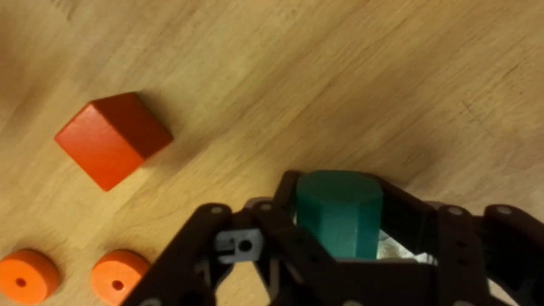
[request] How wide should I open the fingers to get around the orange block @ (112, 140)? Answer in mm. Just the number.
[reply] 41
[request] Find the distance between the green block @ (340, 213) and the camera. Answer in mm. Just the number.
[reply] 129
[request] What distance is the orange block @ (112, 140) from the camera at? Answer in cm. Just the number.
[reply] 13.2
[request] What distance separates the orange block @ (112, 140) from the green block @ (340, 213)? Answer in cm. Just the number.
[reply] 10.0
